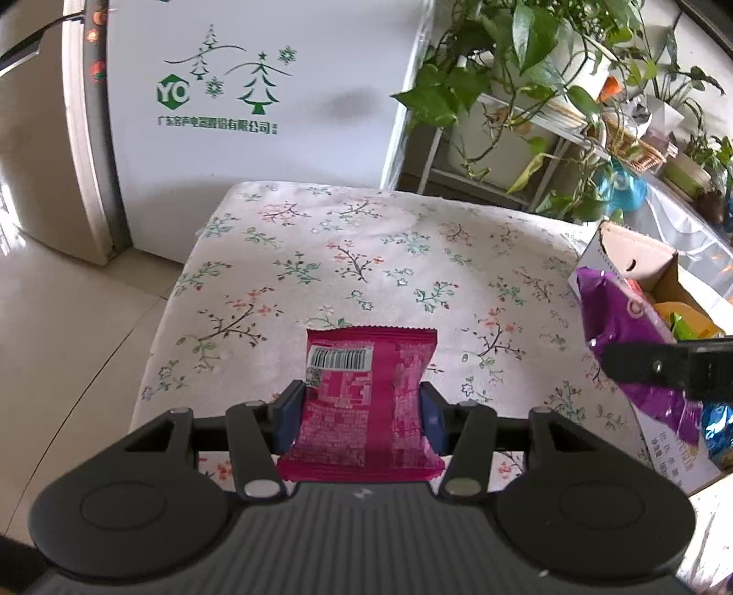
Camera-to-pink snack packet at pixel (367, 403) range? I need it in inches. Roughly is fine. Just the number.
6
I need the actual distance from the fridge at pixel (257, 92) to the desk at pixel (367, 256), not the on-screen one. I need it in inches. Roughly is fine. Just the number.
11
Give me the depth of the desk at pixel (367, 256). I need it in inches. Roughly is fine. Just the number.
12
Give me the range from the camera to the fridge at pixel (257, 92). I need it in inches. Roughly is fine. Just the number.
14
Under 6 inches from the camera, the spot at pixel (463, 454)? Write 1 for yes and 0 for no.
1
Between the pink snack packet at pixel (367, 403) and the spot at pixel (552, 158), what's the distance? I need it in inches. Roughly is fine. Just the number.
25
